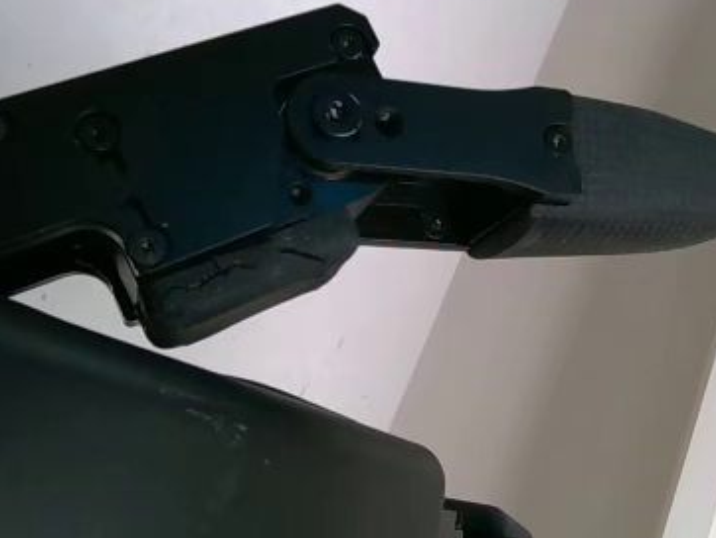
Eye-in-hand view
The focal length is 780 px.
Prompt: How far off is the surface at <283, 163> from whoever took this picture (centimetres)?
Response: Depth: 9 cm.

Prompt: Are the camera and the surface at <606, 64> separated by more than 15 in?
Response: yes

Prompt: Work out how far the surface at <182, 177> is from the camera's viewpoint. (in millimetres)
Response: The camera is 82 mm from the surface at <182, 177>.

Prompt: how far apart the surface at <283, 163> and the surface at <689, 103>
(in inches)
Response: Estimated: 33 in.

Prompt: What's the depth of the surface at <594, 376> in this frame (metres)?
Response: Looks like 0.72 m.

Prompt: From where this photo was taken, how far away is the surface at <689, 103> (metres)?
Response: About 0.83 m from the camera.

